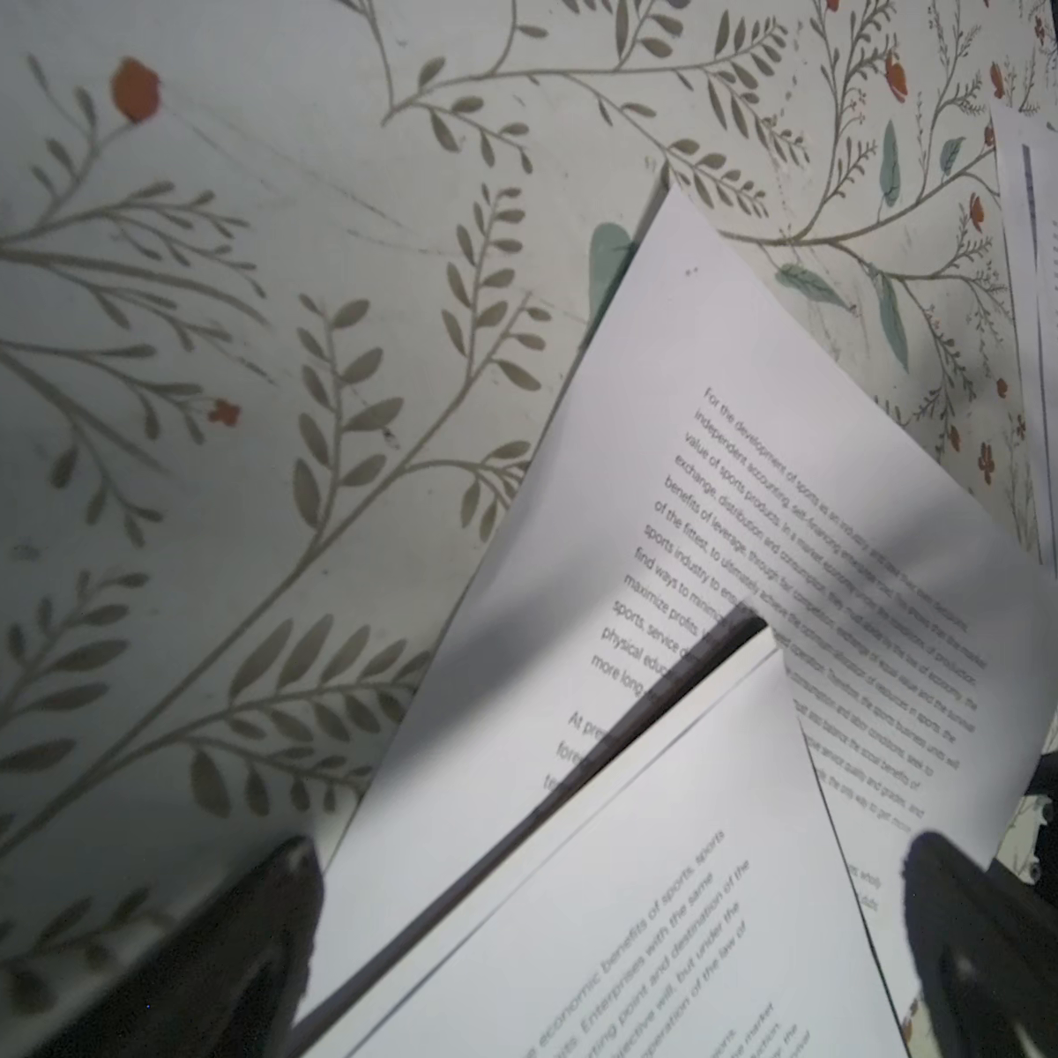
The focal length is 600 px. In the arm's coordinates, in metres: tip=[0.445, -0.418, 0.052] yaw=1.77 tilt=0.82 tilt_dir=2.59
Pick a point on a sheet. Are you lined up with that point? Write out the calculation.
Sheet: pixel (725, 479)
Where the gripper would land if lowered straight down: (511, 814)
Error right in the picture: about 0.062 m
Error up in the picture: about 0.070 m
Picture right, in the arm's axes = (cos(yaw), sin(yaw)) = (cos(1.77), sin(1.77)) = (-0.198, 0.980)
Picture up, in the arm's axes = (-sin(yaw), cos(yaw)) = (-0.980, -0.198)
Move = error right * picture right + error up * picture up = 0.062 * (-0.198, 0.980) + 0.070 * (-0.980, -0.198) = (-0.081, 0.047) m
Target = tip + move = (0.445, -0.418) + (-0.081, 0.047) = (0.364, -0.371) m
Distance to move = sqrt((-0.081)^2 + 0.047^2) = 0.094 m
Lined up (within 0.02 m)? 0.094 >= 0.02, so no
